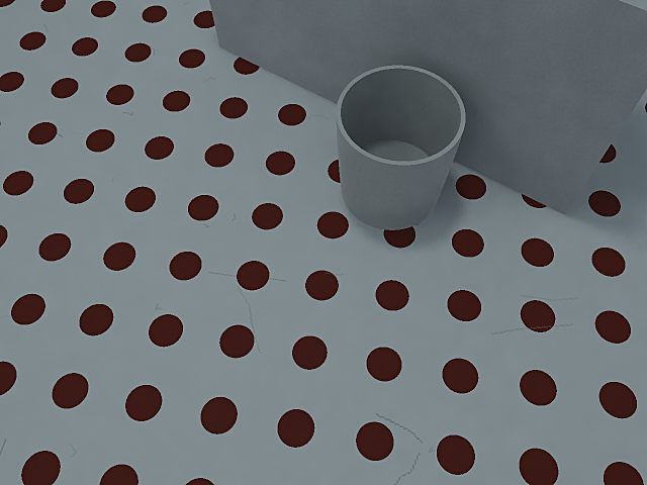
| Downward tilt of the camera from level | 61 deg |
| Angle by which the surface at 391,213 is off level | 86 deg |
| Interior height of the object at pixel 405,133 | 0.04m |
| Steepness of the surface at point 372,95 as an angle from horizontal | 88 deg |
